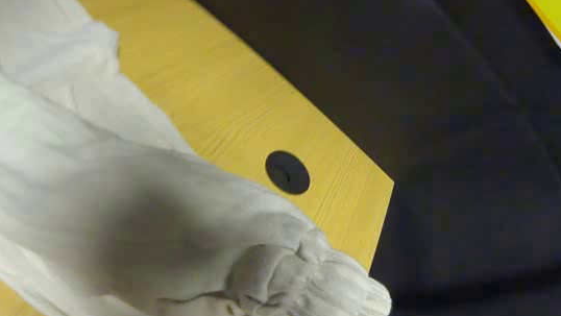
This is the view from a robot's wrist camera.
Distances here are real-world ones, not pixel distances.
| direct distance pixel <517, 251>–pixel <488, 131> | 11.2 inches |
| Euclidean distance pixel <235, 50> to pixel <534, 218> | 22.7 inches |
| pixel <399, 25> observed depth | 14.1 inches |
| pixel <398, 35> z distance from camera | 14.6 inches |
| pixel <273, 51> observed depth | 19.3 inches |
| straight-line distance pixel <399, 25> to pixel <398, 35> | 0.7 inches |
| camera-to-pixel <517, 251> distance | 18.5 inches |
